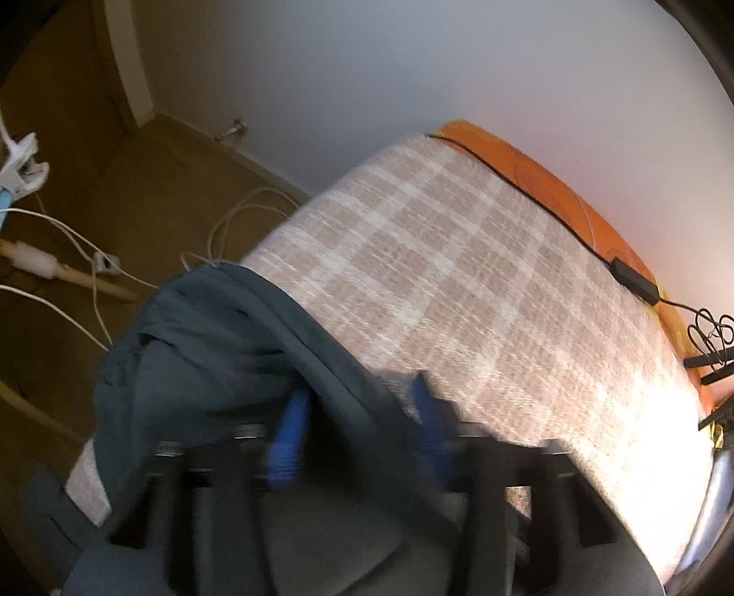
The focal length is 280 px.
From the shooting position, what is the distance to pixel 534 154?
0.219 m

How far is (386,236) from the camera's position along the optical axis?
5.99 inches

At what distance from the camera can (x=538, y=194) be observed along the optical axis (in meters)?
0.195

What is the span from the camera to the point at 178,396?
0.095 m

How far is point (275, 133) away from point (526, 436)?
1.920 ft

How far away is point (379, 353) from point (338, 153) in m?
0.392

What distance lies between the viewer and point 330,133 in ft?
1.255

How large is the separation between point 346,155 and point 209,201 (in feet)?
1.216

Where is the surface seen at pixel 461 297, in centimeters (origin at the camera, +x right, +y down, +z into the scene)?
(5.3, -0.4, 14.2)

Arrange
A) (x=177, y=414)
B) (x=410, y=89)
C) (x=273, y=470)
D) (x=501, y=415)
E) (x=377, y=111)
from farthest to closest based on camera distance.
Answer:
(x=377, y=111)
(x=410, y=89)
(x=501, y=415)
(x=177, y=414)
(x=273, y=470)

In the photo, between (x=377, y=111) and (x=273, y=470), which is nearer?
(x=273, y=470)

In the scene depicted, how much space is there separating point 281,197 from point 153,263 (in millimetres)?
329

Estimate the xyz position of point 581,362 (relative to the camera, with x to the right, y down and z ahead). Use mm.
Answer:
(137, 36, 133)

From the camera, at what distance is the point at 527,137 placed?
209mm

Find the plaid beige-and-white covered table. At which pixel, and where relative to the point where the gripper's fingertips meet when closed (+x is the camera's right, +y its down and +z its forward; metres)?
(458, 284), offset (0.052, -0.046, 0.014)

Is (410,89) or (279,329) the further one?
(410,89)

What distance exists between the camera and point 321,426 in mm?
101

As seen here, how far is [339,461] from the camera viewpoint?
96mm
